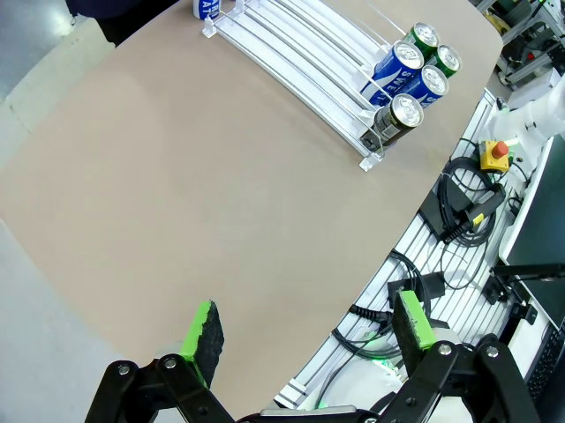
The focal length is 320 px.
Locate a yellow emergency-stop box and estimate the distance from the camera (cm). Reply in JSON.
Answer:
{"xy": [494, 156], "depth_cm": 68.9}

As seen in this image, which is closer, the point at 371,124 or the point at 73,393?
the point at 371,124

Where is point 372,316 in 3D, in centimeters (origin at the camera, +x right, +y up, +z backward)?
(18.9, -21.2, -62.9)

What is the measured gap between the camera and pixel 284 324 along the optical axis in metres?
0.46

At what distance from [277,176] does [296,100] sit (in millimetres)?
138

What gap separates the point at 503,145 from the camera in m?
0.66

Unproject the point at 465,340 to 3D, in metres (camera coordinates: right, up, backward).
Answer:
(0.475, -0.325, -0.692)

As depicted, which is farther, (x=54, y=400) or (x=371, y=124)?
(x=54, y=400)

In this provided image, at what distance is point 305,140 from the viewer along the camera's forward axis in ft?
1.66

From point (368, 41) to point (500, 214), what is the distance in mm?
602

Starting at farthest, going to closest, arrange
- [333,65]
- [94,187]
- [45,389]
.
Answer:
[45,389]
[333,65]
[94,187]

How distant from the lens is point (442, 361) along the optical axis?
0.08 meters

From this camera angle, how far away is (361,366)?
0.58 m

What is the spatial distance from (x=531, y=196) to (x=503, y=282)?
0.28 meters

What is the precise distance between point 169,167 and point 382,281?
1.592ft

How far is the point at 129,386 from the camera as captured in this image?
0.08 m

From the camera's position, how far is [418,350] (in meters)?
0.10

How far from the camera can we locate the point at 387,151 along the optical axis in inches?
21.05
